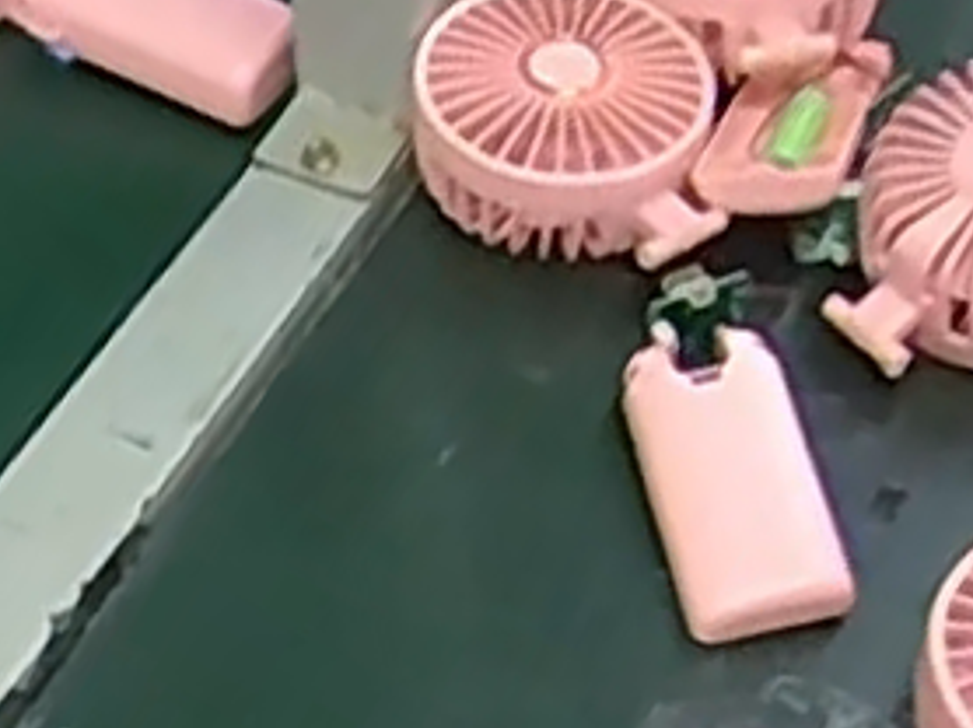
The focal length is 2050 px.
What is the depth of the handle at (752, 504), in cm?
54.9
